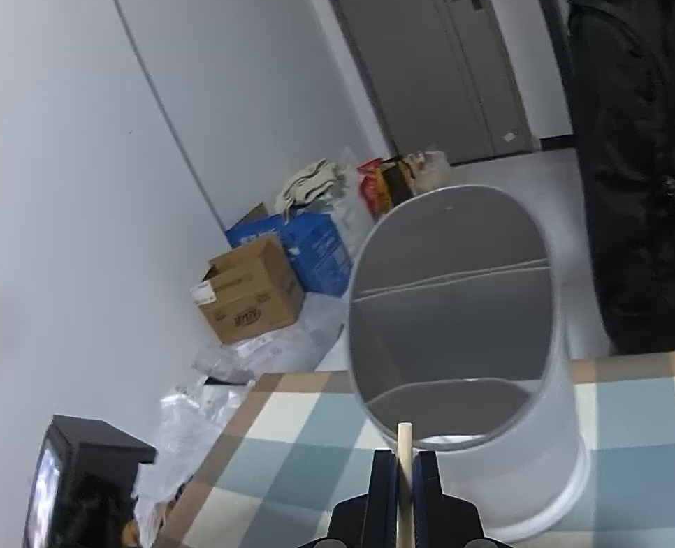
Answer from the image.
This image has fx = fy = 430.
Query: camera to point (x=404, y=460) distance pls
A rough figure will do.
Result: 11 centimeters
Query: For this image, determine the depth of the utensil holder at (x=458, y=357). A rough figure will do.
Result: 22 centimeters
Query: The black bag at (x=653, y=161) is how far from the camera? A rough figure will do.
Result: 28 centimeters
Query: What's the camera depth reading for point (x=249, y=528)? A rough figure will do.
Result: 29 centimeters
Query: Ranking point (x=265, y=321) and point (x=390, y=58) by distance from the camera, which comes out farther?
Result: Point (x=390, y=58)
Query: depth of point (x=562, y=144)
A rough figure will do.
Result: 208 centimeters
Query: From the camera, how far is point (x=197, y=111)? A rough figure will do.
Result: 139 centimeters
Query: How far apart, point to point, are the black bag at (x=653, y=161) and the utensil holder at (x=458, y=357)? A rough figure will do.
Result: 25 centimeters
